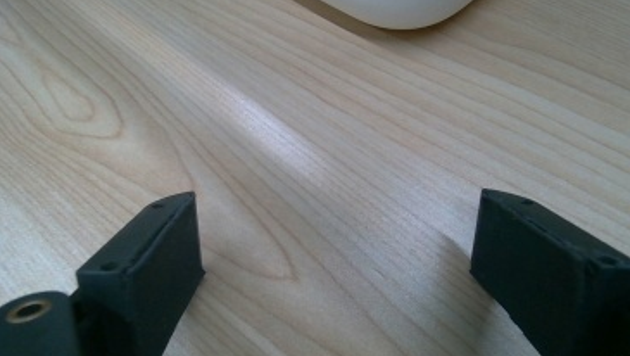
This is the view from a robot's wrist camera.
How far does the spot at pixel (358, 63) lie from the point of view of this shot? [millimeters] 146
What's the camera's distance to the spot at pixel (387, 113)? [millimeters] 133
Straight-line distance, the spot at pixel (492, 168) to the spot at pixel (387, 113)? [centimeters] 3.9
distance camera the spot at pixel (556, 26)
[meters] 0.159
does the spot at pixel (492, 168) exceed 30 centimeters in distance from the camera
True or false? False.
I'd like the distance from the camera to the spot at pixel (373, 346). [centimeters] 9.4
